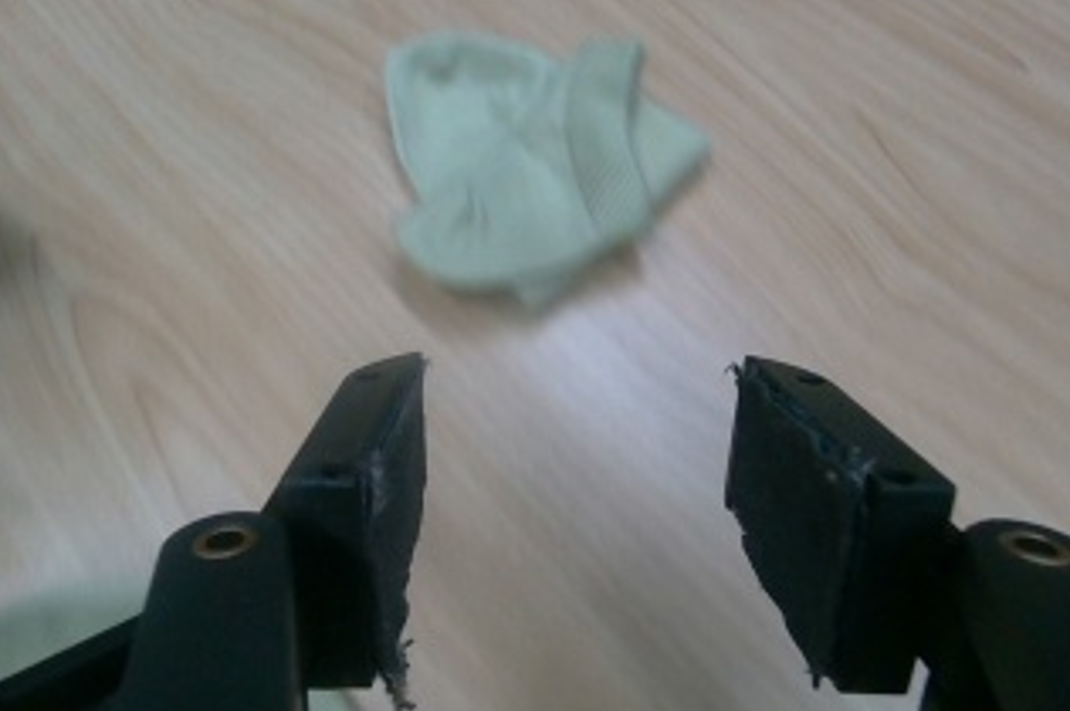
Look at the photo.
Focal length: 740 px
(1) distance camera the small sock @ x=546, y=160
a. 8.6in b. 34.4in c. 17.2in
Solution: a
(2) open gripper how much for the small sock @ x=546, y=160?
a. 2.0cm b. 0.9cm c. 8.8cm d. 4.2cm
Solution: c
